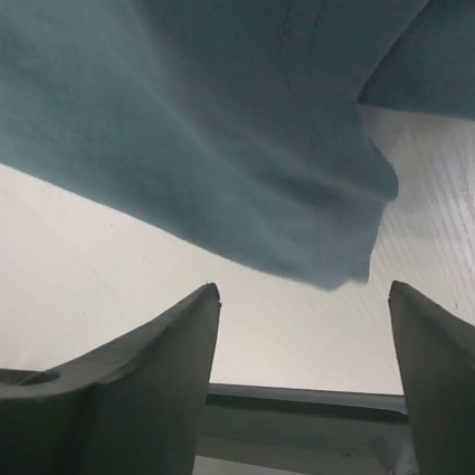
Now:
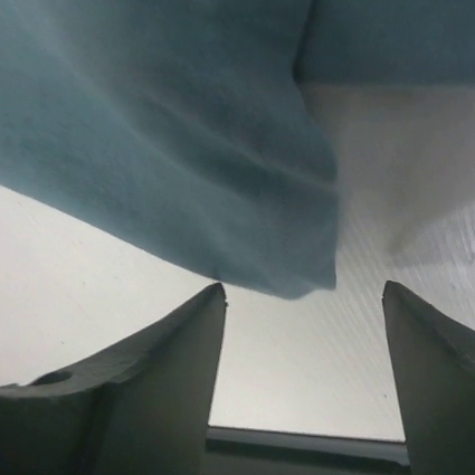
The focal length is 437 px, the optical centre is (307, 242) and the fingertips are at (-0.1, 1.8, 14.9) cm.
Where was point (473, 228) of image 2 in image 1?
out of view
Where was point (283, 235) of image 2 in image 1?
[332, 239]
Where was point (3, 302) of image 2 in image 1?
[22, 275]
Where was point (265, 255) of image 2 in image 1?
[312, 254]
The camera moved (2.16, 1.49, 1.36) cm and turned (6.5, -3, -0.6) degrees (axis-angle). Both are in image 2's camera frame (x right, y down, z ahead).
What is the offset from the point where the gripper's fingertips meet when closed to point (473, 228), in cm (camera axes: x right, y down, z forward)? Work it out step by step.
Same point in image 1: out of view, so can't triangulate
Depth ~ 13.5 cm
Right of the camera = (x - centre x) * depth / focal length = (473 - 307) * 13.5 / 437 = 5.1 cm
Down from the camera = (y - centre y) * depth / focal length = (228 - 242) * 13.5 / 437 = -0.4 cm
From the fingertips = (right, down, depth) - fingertips = (5.1, -0.4, 13.5) - (-0.1, 1.8, 14.9) = (5.2, -2.2, -1.4) cm
Between the fingers? no
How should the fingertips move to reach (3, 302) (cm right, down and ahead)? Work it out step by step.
Same point in image 1: (22, 275)
Lens distortion: small
With the camera's turn undone = (22, 275) rotated by (-6.5, 3, 0.6) degrees = (49, 321)
Shift in x = 49 - 3 = 46 px
Pixels from centre = 49 - 307 = -258 px
Depth = (focal length * move right - pixels from centre * move ahead) / shift = (437 * 2.16 - (-258) * 1.36) / 46 = (943.92 - (-350.88)) / 46 = 1294.8 / 46 = 28.1 cm
Right of the camera ~ -19.8 cm
Down from the camera ~ 3.9 cm
From the fingertips = (right, down, depth) - fingertips = (-19.8, 3.9, 28.1) - (-0.1, 1.8, 14.9) = (-19.7, 2.1, 13.2) cm
Between the fingers? no
